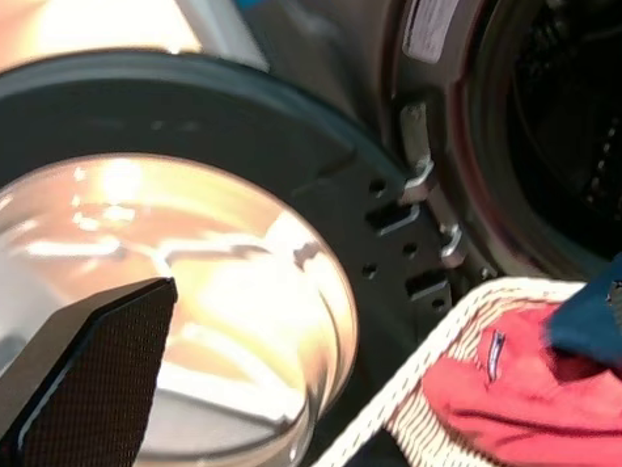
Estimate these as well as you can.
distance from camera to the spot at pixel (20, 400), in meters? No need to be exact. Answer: 0.07
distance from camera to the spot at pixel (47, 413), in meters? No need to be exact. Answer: 0.07
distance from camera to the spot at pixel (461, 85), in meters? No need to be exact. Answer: 0.31
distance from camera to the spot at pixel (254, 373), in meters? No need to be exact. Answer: 0.37
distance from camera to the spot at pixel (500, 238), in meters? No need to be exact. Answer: 0.37
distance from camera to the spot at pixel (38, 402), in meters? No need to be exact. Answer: 0.07
